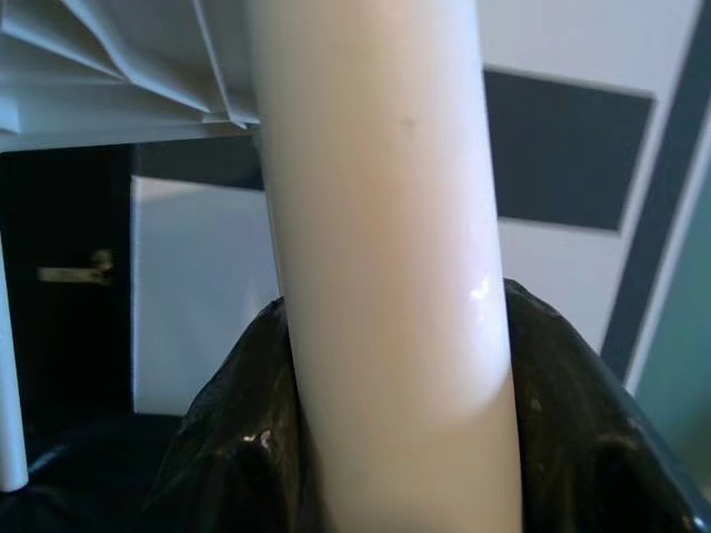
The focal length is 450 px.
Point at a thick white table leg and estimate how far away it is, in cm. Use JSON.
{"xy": [371, 86], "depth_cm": 6.0}
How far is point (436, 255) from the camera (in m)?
0.062
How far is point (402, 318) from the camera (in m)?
0.062
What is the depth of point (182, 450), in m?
0.061
